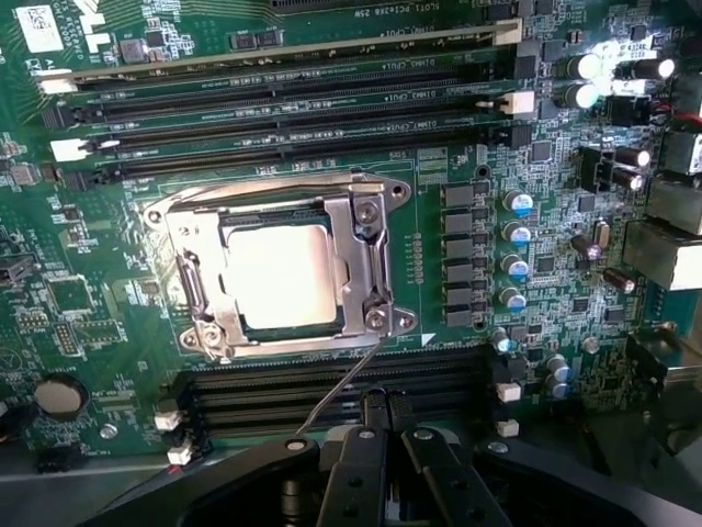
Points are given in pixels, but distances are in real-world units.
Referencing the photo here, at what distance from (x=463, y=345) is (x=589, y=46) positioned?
12.4 centimetres

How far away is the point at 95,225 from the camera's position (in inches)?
6.68

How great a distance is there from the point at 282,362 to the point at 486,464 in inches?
4.66

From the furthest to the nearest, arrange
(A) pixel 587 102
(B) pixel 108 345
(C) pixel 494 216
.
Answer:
(B) pixel 108 345
(C) pixel 494 216
(A) pixel 587 102

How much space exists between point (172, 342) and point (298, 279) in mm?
68

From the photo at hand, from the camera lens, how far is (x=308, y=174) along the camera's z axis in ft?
0.528

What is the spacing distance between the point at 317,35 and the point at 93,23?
0.075 meters

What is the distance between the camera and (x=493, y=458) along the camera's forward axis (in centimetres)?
9.4

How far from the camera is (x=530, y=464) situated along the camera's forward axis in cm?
8.9

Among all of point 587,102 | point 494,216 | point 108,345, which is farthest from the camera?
point 108,345

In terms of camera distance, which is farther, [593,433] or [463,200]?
[593,433]

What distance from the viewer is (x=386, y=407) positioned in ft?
0.427

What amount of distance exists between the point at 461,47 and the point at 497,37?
1.9cm

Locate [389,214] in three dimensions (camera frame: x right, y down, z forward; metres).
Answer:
(0.015, -0.021, 0.169)

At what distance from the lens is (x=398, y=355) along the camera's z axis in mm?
193

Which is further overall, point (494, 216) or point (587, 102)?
point (494, 216)

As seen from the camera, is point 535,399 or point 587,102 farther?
point 535,399

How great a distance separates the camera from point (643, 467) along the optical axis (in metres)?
0.177

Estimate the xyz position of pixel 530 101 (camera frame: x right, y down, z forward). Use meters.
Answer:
(0.057, -0.053, 0.136)

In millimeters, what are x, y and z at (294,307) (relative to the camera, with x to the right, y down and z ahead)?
(-23, 16, 175)

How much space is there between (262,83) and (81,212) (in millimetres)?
88

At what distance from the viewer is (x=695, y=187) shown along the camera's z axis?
5.76 inches

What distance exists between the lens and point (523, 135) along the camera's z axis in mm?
140
